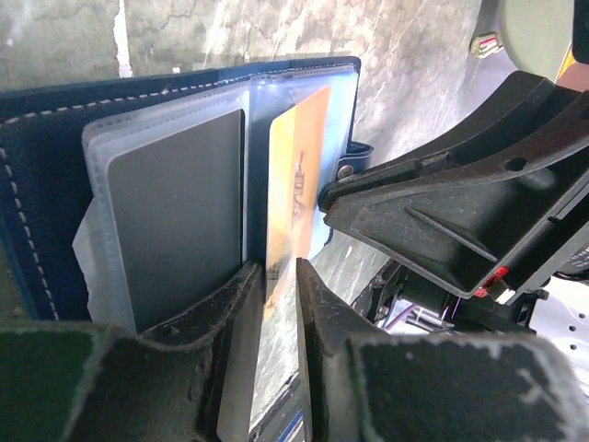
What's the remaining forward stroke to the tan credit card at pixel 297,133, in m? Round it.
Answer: 0.02 m
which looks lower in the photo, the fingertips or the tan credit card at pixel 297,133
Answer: the fingertips
